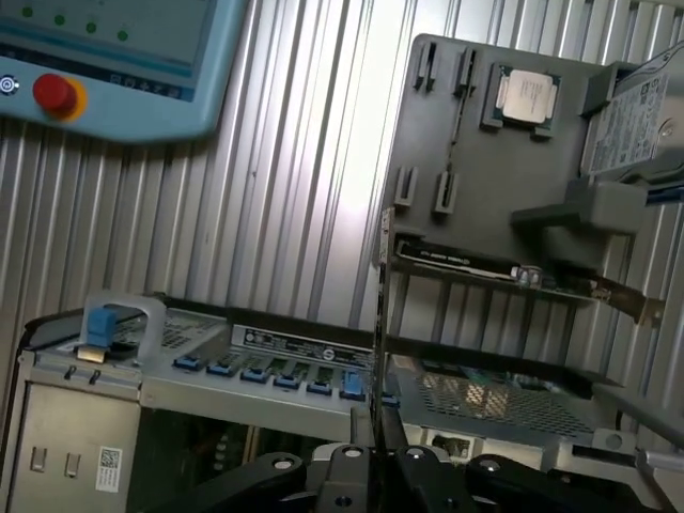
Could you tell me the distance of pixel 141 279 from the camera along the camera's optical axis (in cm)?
39.8

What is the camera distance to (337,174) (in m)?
0.40

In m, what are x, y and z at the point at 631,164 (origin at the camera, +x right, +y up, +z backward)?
(0.209, 0.070, -0.300)

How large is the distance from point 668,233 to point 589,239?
0.08 metres

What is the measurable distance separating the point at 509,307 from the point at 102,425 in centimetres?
33.9

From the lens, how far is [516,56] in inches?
14.85

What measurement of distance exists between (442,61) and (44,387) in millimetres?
390

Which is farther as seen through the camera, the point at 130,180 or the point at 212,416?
the point at 130,180

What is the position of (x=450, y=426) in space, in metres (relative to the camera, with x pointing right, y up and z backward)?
(0.061, -0.092, -0.234)

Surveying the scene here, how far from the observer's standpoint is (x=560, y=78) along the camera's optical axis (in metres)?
0.37

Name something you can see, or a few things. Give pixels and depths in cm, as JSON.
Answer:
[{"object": "blue pendant", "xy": [129, 64], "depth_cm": 36.0}, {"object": "red button", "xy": [57, 94], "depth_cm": 34.0}]

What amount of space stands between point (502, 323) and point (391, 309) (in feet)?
0.35

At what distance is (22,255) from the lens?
1.299 feet

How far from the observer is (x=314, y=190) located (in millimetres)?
396

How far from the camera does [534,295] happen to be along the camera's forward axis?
0.39 meters

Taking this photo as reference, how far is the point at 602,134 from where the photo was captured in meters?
0.34

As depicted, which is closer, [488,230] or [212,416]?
[212,416]

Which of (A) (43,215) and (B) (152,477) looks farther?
(A) (43,215)
